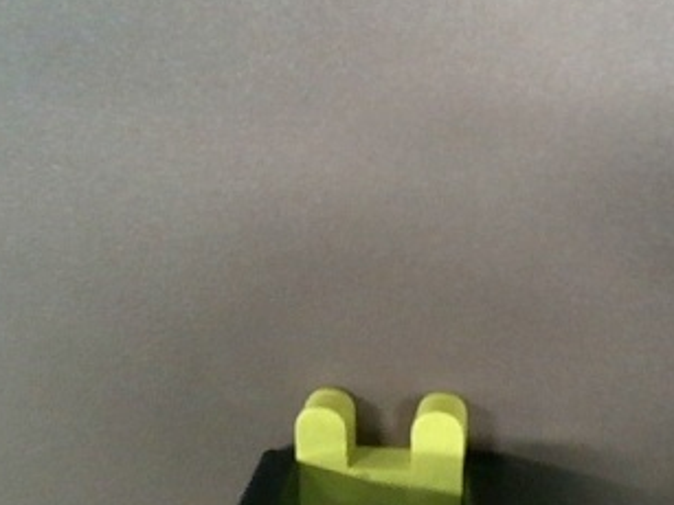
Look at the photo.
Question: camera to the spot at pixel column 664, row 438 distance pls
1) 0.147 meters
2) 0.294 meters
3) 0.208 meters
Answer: 1

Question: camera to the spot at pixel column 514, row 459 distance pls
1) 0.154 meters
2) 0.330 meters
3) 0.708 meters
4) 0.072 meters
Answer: 1

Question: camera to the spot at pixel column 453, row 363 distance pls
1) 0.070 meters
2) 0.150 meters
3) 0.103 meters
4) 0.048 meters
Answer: 2

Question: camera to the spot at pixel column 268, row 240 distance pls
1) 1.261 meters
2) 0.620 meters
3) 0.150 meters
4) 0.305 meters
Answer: 3

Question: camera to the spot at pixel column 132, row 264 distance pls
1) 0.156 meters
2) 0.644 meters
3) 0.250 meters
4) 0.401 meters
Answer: 1

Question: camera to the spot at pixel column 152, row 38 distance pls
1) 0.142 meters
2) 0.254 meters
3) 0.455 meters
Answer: 1

